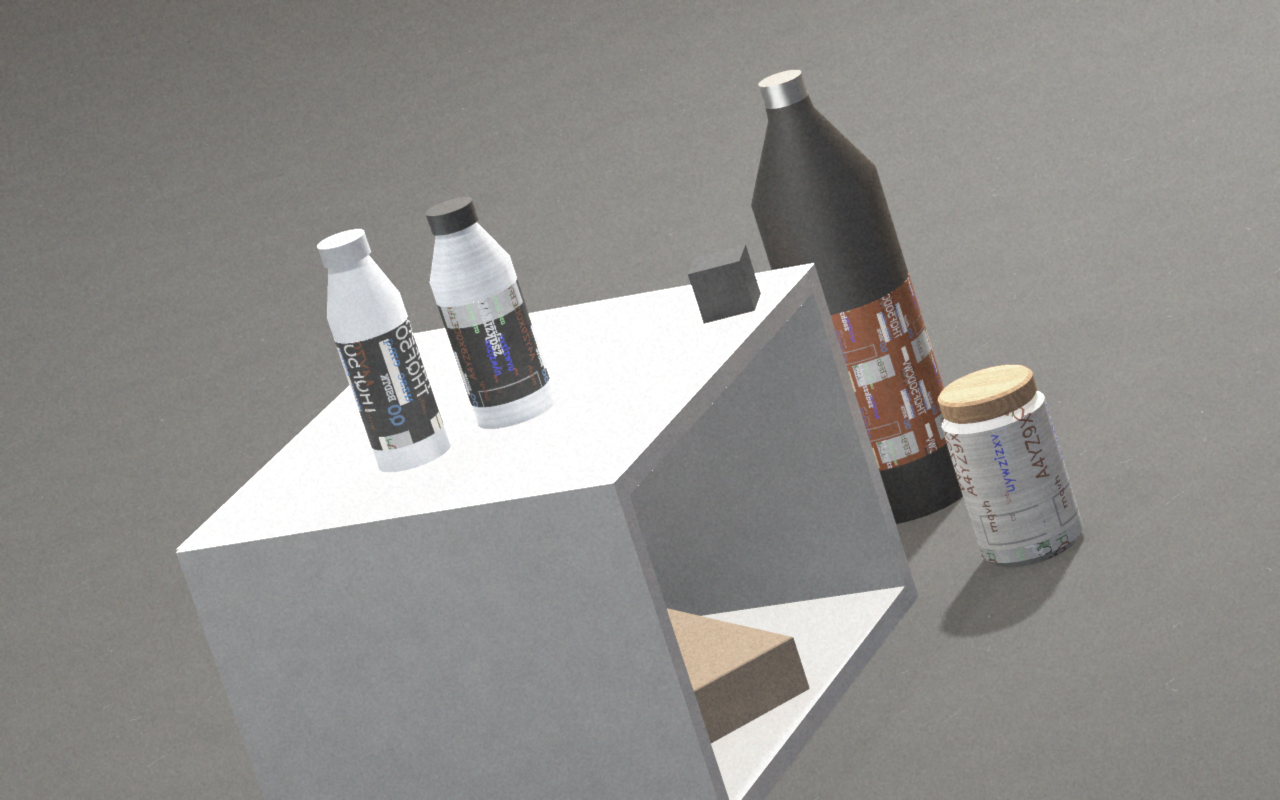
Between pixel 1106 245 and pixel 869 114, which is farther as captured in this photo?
pixel 869 114

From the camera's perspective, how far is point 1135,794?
3.093 metres

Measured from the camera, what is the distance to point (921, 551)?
358.9 centimetres

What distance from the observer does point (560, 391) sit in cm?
334.9

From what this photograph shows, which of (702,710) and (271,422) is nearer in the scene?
(702,710)

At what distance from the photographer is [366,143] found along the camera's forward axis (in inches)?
202.23

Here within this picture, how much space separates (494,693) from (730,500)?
33.8cm

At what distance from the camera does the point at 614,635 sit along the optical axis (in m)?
3.185

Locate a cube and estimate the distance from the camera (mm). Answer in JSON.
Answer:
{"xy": [724, 284], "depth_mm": 3380}

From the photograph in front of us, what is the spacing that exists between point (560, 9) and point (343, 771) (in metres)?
2.213

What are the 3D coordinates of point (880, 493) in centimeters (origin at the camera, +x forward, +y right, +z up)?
(348.0, 15.5, -6.0)

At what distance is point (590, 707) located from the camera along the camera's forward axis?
321.1cm

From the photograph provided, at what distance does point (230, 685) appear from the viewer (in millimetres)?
3301

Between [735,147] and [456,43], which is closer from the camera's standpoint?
[735,147]

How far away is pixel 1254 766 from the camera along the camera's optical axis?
121.21 inches

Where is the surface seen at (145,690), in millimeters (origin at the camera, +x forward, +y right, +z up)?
(3811, -350, -205)

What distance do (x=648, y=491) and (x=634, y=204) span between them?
112.0 cm

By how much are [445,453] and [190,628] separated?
65.8 centimetres
